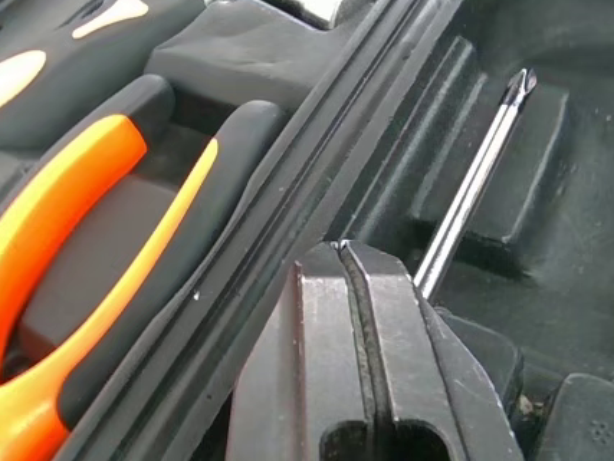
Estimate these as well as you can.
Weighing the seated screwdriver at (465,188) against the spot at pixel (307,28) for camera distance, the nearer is the seated screwdriver at (465,188).
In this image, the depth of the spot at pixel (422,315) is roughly 0.07 meters.
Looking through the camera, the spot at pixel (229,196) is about 0.11 meters away.
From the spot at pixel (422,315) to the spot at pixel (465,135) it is 0.06 meters.
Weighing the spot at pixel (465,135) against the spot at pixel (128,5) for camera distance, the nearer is the spot at pixel (465,135).
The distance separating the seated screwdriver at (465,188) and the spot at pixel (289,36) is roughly 0.06 meters.
